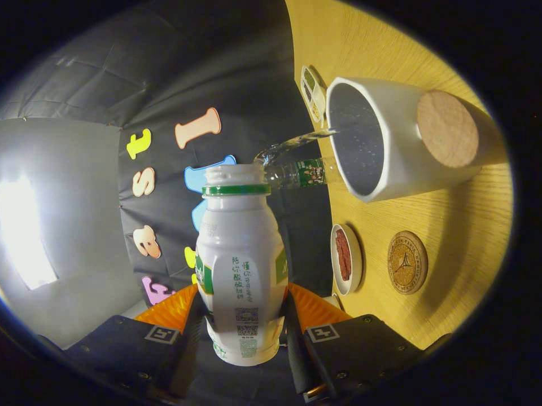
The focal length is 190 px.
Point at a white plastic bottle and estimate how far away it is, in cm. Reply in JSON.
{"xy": [241, 265], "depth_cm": 8.8}
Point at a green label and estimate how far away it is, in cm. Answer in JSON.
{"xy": [303, 173], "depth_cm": 38.0}
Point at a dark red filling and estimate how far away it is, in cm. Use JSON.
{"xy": [345, 259], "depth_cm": 39.0}
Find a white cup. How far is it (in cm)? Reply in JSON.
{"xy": [388, 141], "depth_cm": 5.5}
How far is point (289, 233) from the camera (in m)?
0.75
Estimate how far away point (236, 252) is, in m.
0.09
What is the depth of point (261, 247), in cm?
9.0
